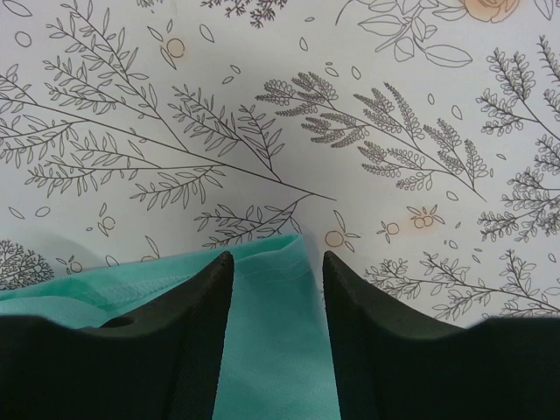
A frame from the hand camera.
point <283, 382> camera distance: 168 mm.
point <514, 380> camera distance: 31 mm.
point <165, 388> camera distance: 62 mm.
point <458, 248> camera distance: 163 mm.
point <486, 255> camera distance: 164 mm.
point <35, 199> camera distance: 155 mm.
